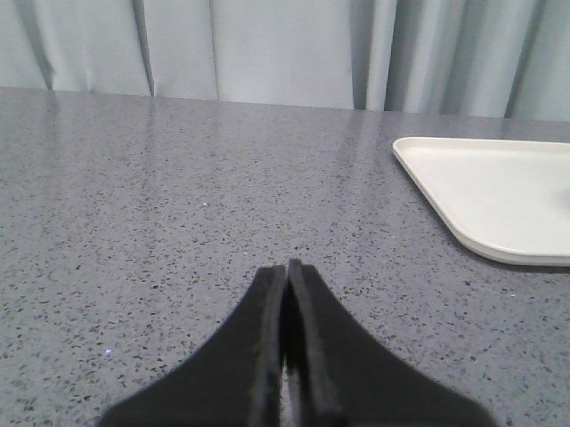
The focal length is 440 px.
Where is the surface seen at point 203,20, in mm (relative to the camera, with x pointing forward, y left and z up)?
(544, 102, 215)

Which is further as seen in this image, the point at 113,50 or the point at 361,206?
the point at 113,50

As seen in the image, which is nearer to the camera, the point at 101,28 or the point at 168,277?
the point at 168,277

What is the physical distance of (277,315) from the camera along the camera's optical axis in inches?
3.45

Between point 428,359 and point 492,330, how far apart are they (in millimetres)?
43

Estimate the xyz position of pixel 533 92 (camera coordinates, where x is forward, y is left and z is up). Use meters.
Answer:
(0.603, -0.339, 0.139)

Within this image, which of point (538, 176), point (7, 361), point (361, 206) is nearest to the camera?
point (7, 361)

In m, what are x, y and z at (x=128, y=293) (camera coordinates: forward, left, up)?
(0.226, 0.081, -0.051)

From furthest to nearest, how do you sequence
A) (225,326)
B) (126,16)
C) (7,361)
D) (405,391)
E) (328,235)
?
(126,16) → (328,235) → (7,361) → (225,326) → (405,391)

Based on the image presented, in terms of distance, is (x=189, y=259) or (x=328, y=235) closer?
(x=189, y=259)

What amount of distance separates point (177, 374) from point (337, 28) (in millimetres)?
546

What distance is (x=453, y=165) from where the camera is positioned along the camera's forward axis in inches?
16.41

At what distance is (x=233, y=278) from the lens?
241mm

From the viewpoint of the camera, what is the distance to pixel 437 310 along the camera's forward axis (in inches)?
8.98

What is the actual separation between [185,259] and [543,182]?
0.32 metres

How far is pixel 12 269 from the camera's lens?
0.783ft

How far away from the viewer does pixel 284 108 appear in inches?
22.81

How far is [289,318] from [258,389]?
0.04m

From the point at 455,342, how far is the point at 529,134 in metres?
0.41

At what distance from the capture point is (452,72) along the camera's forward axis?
0.60 m

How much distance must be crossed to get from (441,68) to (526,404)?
0.50 meters

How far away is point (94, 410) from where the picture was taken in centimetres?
16.5

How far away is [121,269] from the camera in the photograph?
244 mm
